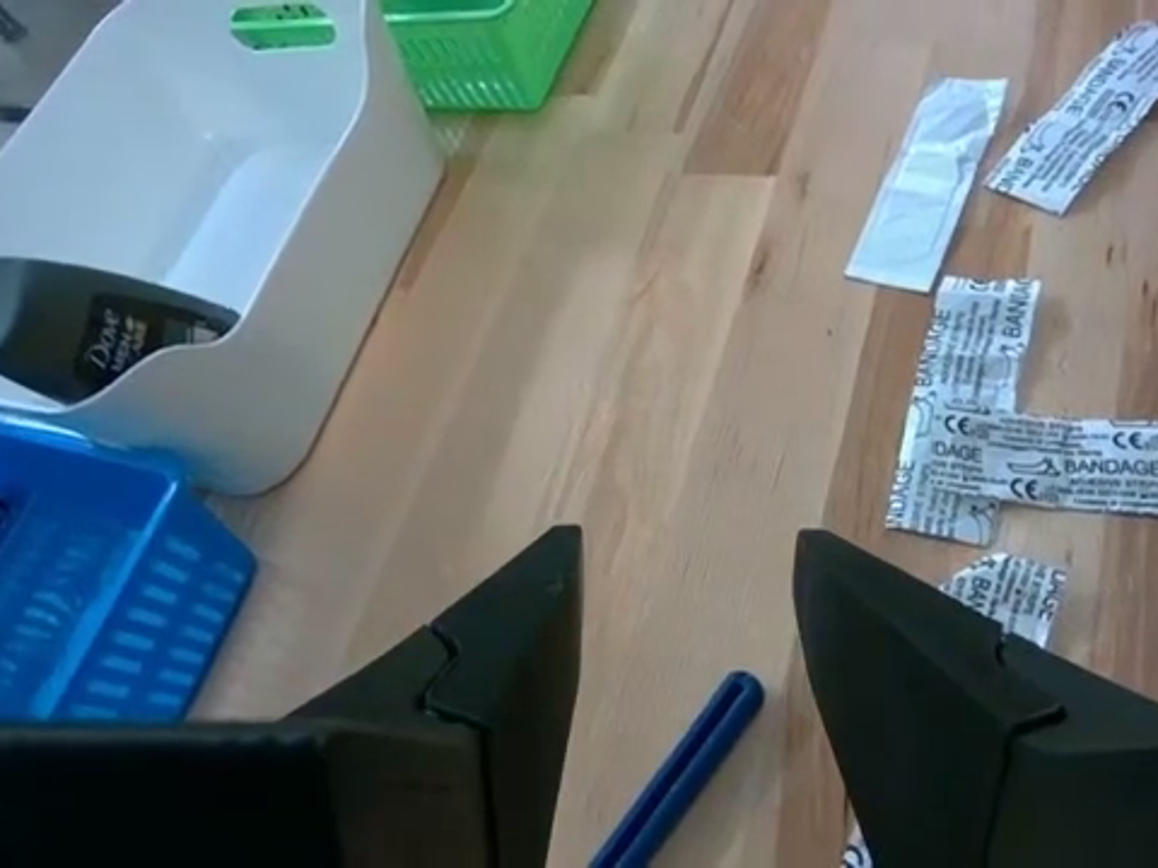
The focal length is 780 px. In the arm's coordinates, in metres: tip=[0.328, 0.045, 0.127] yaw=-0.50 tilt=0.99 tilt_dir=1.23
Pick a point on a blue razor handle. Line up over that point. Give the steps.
Blue razor handle: pixel (691, 760)
Where the gripper would land: (767, 772)
Gap right in the picture ≈ -0.018 m
Gap up in the picture ≈ 0.002 m
Picture right, in the arm's axes = (cos(yaw), sin(yaw)) = (cos(-0.50), sin(-0.50)) = (0.878, -0.479)
Picture up, in the arm's axes = (-sin(yaw), cos(yaw)) = (0.479, 0.878)
Move = gap right × picture right + gap up × picture up = -0.018 × (0.878, -0.479) + 0.002 × (0.479, 0.878) = (-0.015, 0.010) m
Goal = tip + move = (0.328, 0.045) + (-0.015, 0.010) = (0.313, 0.055) m
Length of the move = √((-0.015)² + 0.010²) = 0.018 m
Lined up to begin with (within 0.02 m)? 0.018 < 0.02, so yes
